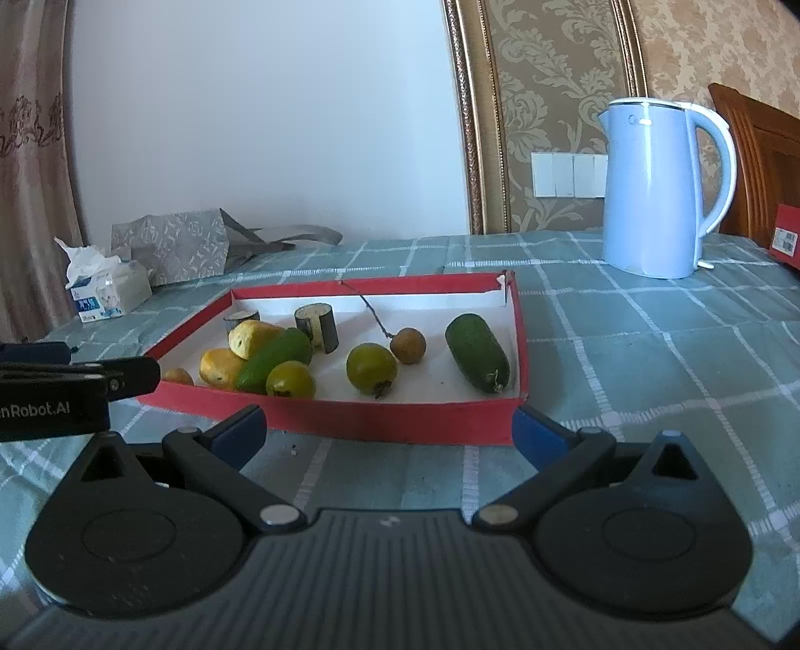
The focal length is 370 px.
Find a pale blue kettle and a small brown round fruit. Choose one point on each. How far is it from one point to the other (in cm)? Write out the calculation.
Pale blue kettle: pixel (656, 224), depth ~ 36.9 cm
Small brown round fruit: pixel (409, 346), depth ~ 27.5 cm
Gap in the image plane ~ 34.9 cm
Depth gap = 36.9 - 27.5 = 9.4 cm
Total distance = sqrt(gap in the image plane**2 + depth gap**2) = sqrt(34.9**2 + 9.4**2) = 36.1 cm
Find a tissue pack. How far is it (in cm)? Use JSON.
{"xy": [112, 292], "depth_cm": 48.1}
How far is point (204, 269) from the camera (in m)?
0.583
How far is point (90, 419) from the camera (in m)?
0.108
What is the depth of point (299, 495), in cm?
18.2
